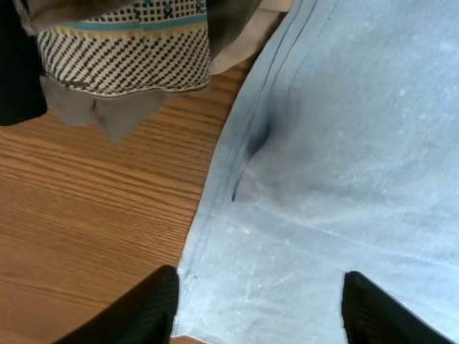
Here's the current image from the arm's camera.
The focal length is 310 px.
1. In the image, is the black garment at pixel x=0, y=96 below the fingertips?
no
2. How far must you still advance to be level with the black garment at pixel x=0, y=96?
23 millimetres
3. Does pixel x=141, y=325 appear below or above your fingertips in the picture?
below
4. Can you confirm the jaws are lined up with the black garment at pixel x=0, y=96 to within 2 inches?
no
